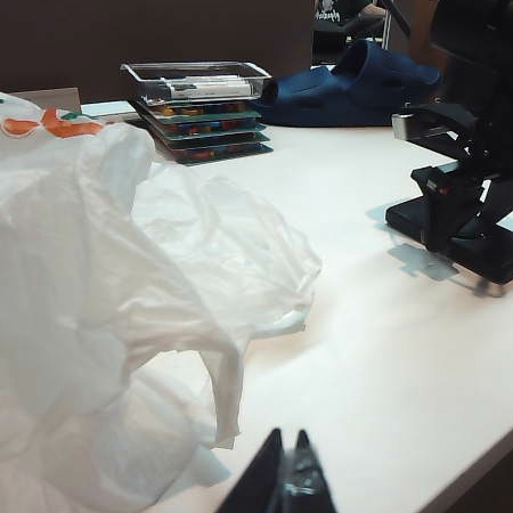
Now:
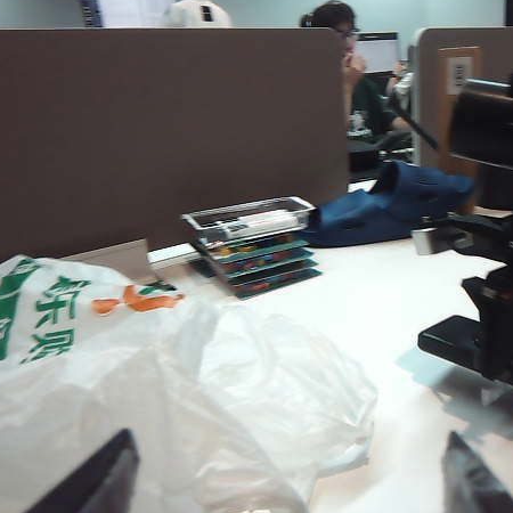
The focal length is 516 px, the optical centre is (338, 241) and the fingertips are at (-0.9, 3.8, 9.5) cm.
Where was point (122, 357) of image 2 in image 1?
[36, 178]
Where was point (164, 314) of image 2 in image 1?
[89, 139]
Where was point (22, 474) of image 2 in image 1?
out of view
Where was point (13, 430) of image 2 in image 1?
out of view
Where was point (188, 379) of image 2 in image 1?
[114, 207]
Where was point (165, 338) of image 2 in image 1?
[89, 159]
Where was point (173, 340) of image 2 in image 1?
[98, 163]
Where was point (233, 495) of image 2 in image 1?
[160, 333]
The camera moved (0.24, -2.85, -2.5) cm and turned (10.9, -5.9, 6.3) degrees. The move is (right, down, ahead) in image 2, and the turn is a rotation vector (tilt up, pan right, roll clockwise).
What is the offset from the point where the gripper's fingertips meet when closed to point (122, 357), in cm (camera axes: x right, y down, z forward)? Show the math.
Same point in image 1: (36, 178)
Lens distortion: small
Without the rotation = (36, 178) rotated by (-10.9, 5.9, -6.3) degrees = (104, 306)
Shift in y = 306 − 357 = -51 px
Pixels from centre = 306 − 241 = 65 px
Depth = (focal length × move down − pixels from centre × move ahead) / shift = (516 × (-2.85) − 65 × (-2.5)) / (-51) = (-1470.6 − (-162.5)) / (-51) = -1308.1 / (-51) = 25.6 cm
Right of the camera = (x − centre x) × depth / focal length = (122 − 338) × 25.6 / 516 = -10.7 cm
Down from the camera = (y − centre y) × depth / focal length = (357 − 241) × 25.6 / 516 = 5.8 cm
From the fingertips = (right, down, depth) − fingertips = (-10.7, 5.8, 25.6) − (-0.9, 3.8, 9.5) = (-9.8, 2.0, 16.1) cm
Between the fingers? no
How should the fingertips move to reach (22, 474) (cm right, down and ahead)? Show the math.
Same point in image 1: out of view, so can't triangulate
Estimated depth ≈ 24.8 cm
Right of the camera = (x − centre x) × depth / focal length = (22 − 338) × 24.8 / 516 = -15.2 cm
Down from the camera = (y − centre y) × depth / focal length = (474 − 241) × 24.8 / 516 = 11.2 cm
From the fingertips = (right, down, depth) − fingertips = (-15.2, 11.2, 24.8) − (-0.9, 3.8, 9.5) = (-14.3, 7.4, 15.3) cm
Between the fingers? no
